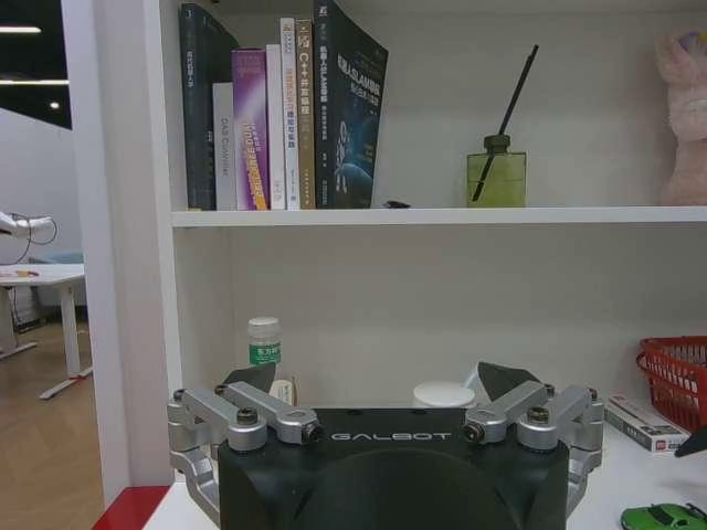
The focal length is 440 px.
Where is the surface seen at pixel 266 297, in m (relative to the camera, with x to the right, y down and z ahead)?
(-0.157, 0.046, 0.772)

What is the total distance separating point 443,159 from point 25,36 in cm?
234.5

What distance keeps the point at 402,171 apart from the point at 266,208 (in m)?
0.277

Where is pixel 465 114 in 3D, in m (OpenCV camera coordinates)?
(0.187, -0.267, 0.736)

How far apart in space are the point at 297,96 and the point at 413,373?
1.659 ft

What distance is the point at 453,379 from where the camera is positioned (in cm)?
79.2

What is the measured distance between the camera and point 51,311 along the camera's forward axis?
4.656m

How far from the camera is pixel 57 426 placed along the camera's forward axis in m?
2.334

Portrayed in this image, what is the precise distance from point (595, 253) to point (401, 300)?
35.3cm

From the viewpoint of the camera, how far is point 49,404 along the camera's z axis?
8.543 ft

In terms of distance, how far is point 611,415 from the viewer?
0.695 m

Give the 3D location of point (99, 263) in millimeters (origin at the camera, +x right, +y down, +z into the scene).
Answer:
(-452, -15, 767)

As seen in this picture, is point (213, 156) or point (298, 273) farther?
point (298, 273)

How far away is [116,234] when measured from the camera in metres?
0.765

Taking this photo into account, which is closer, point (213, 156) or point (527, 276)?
point (213, 156)

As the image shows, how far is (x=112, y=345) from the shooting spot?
2.578 ft

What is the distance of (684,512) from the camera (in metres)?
0.458

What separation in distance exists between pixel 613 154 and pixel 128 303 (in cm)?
89.2

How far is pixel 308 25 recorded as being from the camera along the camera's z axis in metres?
0.509

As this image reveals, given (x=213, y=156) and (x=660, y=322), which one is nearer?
(x=213, y=156)

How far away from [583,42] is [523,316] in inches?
18.63
